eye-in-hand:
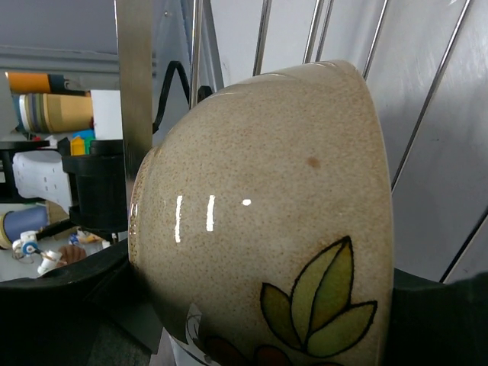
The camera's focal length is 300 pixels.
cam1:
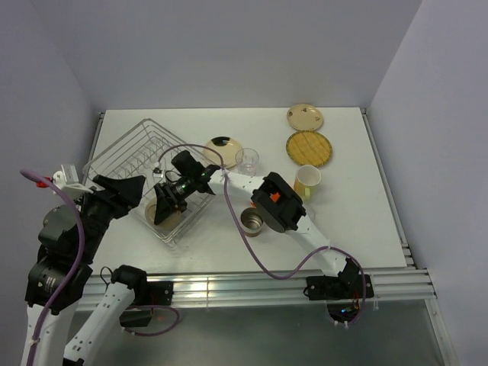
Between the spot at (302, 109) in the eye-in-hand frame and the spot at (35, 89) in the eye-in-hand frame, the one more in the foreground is the spot at (302, 109) in the eye-in-hand frame.
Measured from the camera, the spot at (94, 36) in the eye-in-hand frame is 20 inches away.
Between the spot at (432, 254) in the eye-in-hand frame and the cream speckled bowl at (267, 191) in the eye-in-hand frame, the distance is 4 inches.
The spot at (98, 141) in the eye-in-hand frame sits 11 inches from the camera.
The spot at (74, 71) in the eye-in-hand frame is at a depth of 21 inches.
